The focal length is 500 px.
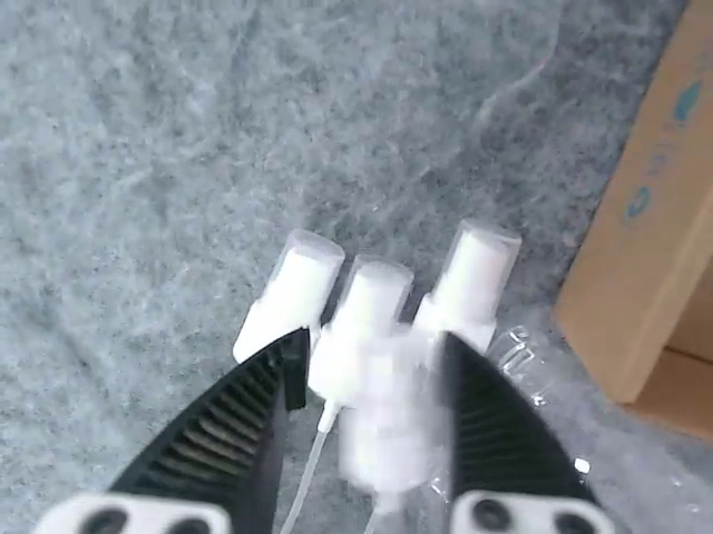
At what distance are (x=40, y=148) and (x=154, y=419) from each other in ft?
0.361

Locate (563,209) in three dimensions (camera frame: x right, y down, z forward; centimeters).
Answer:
(6.5, -1.9, 16.7)

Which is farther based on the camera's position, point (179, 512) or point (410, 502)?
point (410, 502)

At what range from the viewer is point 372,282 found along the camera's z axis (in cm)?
16.5

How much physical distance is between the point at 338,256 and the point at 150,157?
75 millimetres

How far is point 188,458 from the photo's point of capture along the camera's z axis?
0.284 ft

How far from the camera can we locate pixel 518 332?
0.580 feet

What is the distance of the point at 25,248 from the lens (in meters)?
0.192

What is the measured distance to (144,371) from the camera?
0.196m

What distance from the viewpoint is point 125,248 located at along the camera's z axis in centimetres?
18.8

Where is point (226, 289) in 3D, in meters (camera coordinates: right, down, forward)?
(-0.052, 0.008, 0.186)

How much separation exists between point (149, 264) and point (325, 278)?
6.9 centimetres

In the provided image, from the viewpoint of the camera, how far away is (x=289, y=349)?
0.123 meters

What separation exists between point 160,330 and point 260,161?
7.6 centimetres

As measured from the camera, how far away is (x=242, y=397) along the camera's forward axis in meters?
0.105

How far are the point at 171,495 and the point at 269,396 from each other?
31 mm

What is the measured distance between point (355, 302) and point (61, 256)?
4.57 inches

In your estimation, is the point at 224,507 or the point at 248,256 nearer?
the point at 224,507

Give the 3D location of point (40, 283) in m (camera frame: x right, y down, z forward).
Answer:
(-0.126, 0.006, 0.195)

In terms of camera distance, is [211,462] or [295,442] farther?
[295,442]

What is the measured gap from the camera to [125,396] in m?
0.198
